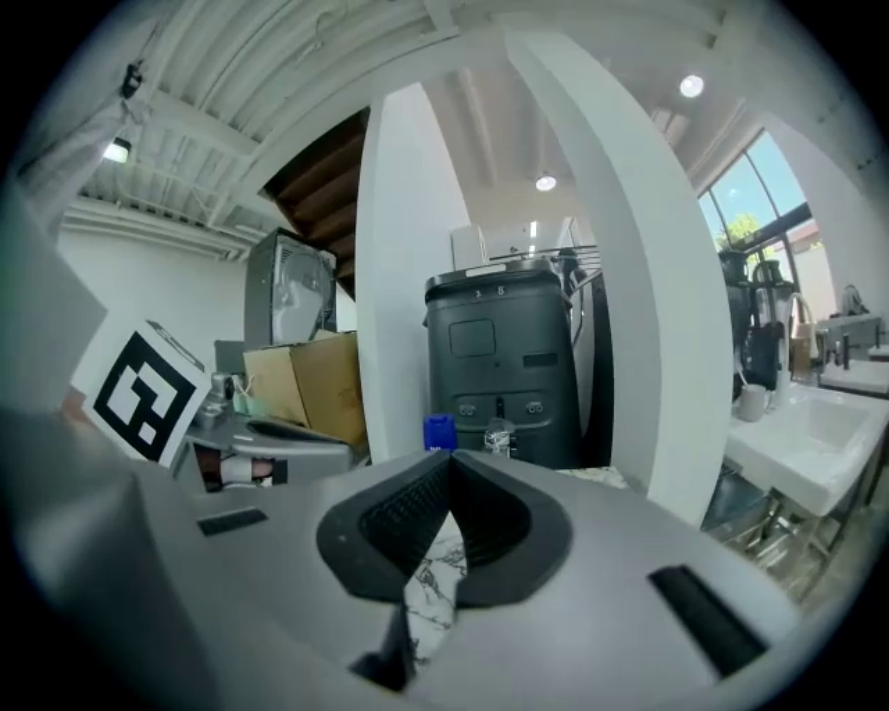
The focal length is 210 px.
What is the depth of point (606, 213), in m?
0.40
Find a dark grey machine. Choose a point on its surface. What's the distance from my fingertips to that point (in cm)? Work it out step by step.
Where the fingertips would meet: pixel (438, 448), depth ≈ 10.7 cm
Dark grey machine: pixel (502, 358), depth ≈ 68.9 cm
Ahead = object depth − fingertip depth = 68.9 − 10.7 = 58.2 cm
Right of the fingertips ≈ 17.7 cm
Down from the fingertips ≈ -2.1 cm
Total distance = √(ahead² + right² + down²) = √(58.2² + 17.7² + (-2.1)²) = 60.9 cm
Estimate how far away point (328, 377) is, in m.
0.67
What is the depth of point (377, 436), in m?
0.75
